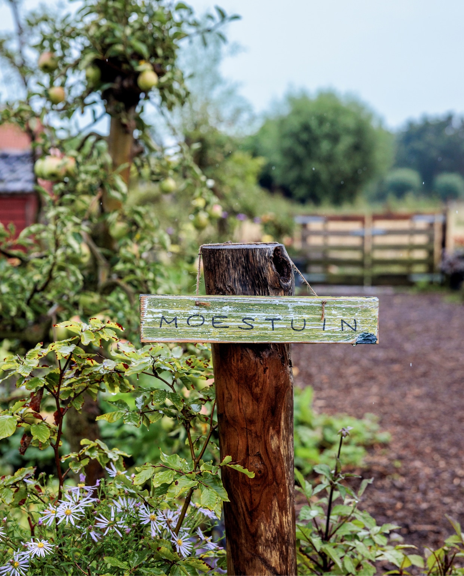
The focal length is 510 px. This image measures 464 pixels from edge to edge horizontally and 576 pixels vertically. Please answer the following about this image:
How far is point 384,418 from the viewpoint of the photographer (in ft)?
11.3

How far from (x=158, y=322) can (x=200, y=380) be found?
2.13 feet

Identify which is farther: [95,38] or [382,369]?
[382,369]

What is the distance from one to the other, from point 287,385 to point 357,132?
57.0 ft

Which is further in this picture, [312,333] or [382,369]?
[382,369]

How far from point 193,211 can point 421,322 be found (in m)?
5.07

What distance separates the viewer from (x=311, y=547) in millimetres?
1275

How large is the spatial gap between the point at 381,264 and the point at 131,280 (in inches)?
335

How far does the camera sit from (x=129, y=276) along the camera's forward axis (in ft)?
5.32

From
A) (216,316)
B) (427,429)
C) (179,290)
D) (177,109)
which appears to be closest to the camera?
(216,316)

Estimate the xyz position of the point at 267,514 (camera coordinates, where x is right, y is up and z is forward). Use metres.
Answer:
(0.07, -0.45, 1.02)

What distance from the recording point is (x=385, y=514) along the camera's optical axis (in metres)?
2.27

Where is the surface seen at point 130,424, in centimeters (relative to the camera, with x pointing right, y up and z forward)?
(-20, -26, 99)

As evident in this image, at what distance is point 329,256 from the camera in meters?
9.91

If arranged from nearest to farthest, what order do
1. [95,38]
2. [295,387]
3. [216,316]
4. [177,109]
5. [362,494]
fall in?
[216,316] < [95,38] < [362,494] < [295,387] < [177,109]

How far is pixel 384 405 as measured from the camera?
3670mm

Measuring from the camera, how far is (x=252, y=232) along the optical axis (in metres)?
9.64

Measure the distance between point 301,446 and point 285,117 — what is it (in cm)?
1527

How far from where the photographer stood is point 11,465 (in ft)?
8.27

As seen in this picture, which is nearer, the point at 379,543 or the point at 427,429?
the point at 379,543

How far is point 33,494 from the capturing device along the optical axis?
1.06 m

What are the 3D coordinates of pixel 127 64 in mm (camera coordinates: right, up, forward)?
(-346, 740, 1679)

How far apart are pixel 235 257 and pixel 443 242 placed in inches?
371
